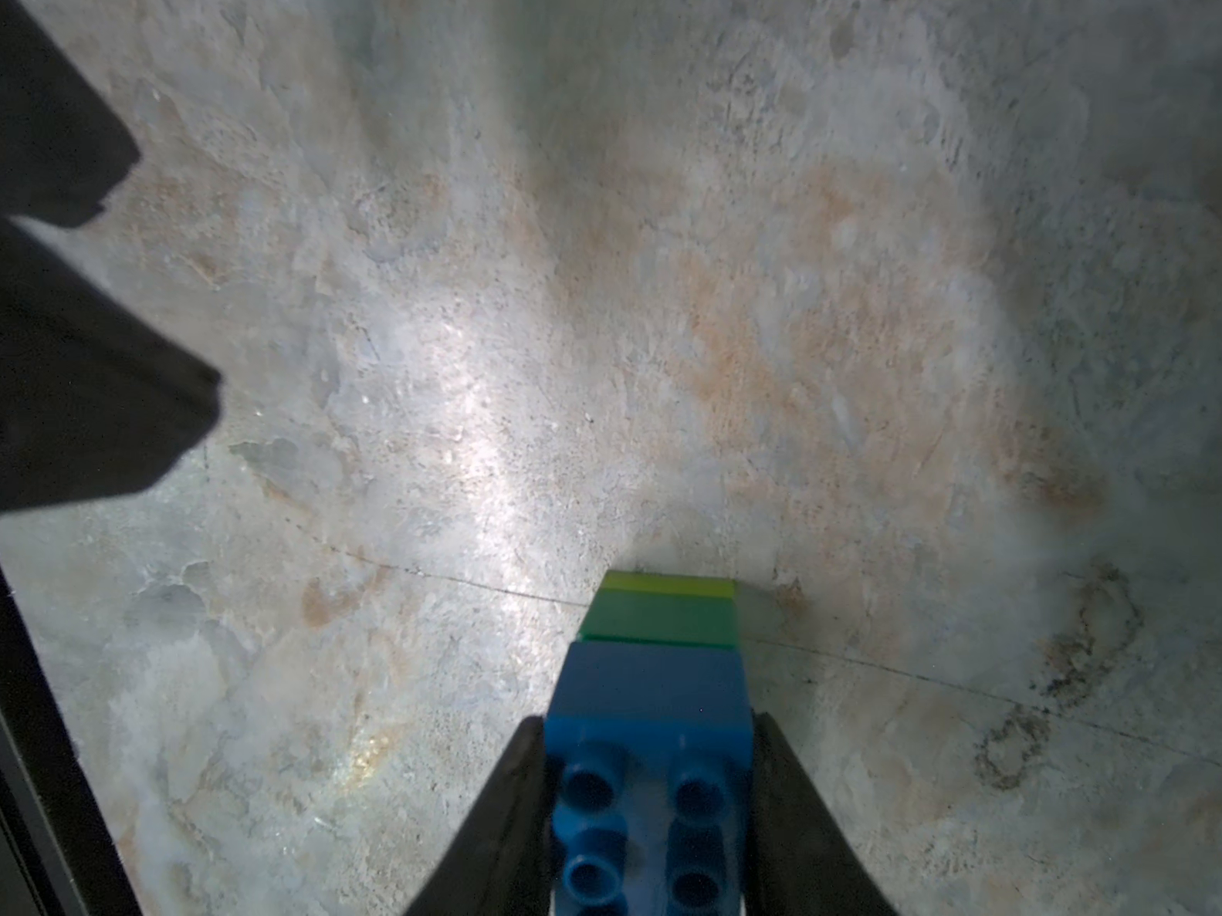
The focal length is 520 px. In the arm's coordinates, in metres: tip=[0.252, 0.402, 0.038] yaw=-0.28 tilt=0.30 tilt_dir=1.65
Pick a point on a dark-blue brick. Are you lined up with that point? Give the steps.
Dark-blue brick: pixel (650, 687)
Where the gripper would land: (638, 745)
Error right in the image ≈ 0.003 m
Error up in the image ≈ 0.012 m
Image right, in the arm's axes = (cos(yaw), sin(yaw)) = (cos(-0.28), sin(-0.28)) = (0.961, -0.276)
Image up, in the arm's axes = (-sin(yaw), cos(yaw)) = (0.276, 0.961)
Move = error right · image right + error up · image up = 0.003 · (0.961, -0.276) + 0.012 · (0.276, 0.961) = (0.006, 0.011) m
Target = tip + move = (0.252, 0.402) + (0.006, 0.011) = (0.258, 0.413) m
Distance to move = √(0.006² + 0.011²) = 0.013 m
Lined up (within 0.02 m)? 0.013 < 0.02, so yes
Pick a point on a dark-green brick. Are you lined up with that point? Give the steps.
Dark-green brick: pixel (657, 619)
Where the gripper would land: (638, 745)
Error right in the image ≈ 0.002 m
Error up in the image ≈ 0.014 m
Image right, in the arm's axes = (cos(yaw), sin(yaw)) = (cos(-0.28), sin(-0.28)) = (0.961, -0.276)
Image up, in the arm's axes = (-sin(yaw), cos(yaw)) = (0.276, 0.961)
Move = error right · image right + error up · image up = 0.002 · (0.961, -0.276) + 0.014 · (0.276, 0.961) = (0.006, 0.013) m
Target = tip + move = (0.252, 0.402) + (0.006, 0.013) = (0.258, 0.415) m
Distance to move = √(0.006² + 0.013²) = 0.014 m
Lined up (within 0.02 m)? 0.014 < 0.02, so yes
